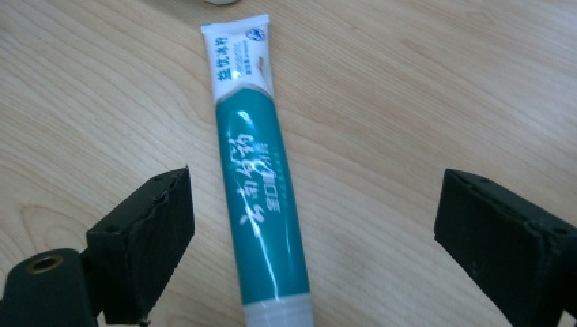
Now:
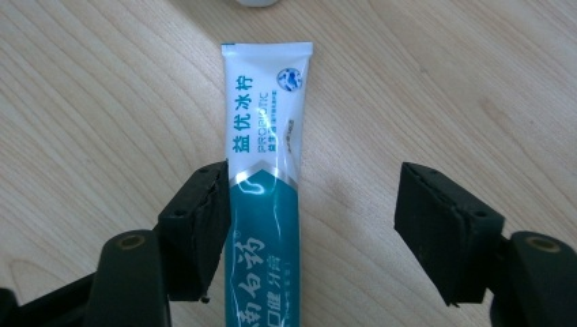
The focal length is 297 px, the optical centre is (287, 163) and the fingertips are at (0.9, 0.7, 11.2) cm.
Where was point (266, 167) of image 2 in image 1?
[246, 85]
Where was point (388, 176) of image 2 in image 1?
[347, 96]
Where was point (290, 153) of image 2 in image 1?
[264, 78]
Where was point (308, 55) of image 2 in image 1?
[266, 22]
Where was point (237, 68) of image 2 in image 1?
[214, 36]
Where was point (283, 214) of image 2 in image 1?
[265, 114]
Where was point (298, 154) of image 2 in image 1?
[271, 83]
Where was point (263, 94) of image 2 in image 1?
[236, 43]
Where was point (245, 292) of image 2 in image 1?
[242, 174]
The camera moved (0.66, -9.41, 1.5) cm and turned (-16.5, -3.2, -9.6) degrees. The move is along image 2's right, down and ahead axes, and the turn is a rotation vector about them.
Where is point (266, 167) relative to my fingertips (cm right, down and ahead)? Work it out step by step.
In image 1: (246, 85)
Lens distortion: small
Corrected for the turn = (246, 85) rotated by (16.5, 3.2, 9.6) degrees = (282, -21)
Disparity in y = -21 - 167 = -188 px
Pixels from centre = -21 - 163 = -184 px
Depth = (focal length * move down - pixels from centre * move ahead) / disparity = (297 * (-9.41) - (-184) * 1.5) / (-188) = (-2794.77 - (-276)) / (-188) = -2518.77 / (-188) = 13.4 cm
Right of the camera = (x - centre x) * depth / focal length = (266 - 287) * 13.4 / 297 = -0.9 cm
Down from the camera = (y - centre y) * depth / focal length = (167 - 163) * 13.4 / 297 = 0.2 cm
Offset = (right, down, depth) - fingertips = (-0.9, 0.2, 13.4) - (0.9, 0.7, 11.2) = (-1.8, -0.5, 2.2) cm
Would the fingertips close on that exact spot? no
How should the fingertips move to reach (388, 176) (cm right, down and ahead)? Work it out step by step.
In image 1: (347, 96)
Lens distortion: small
Corrected for the turn = (347, 96) rotated by (16.5, 3.2, 9.6) degrees = (392, 10)
Disparity in y = 10 - 176 = -166 px
Pixels from centre = 10 - 163 = -153 px
Depth = (focal length * move down - pixels from centre * move ahead) / disparity = (297 * (-9.41) - (-153) * 1.5) / (-166) = (-2794.77 - (-229.5)) / (-166) = -2565.27 / (-166) = 15.5 cm
Right of the camera = (x - centre x) * depth / focal length = (388 - 287) * 15.5 / 297 = 5.3 cm
Down from the camera = (y - centre y) * depth / focal length = (176 - 163) * 15.5 / 297 = 0.7 cm
Offset = (right, down, depth) - fingertips = (5.3, 0.7, 15.5) - (0.9, 0.7, 11.2) = (4.4, 0.0, 4.3) cm
Would the fingertips close on that exact spot? no
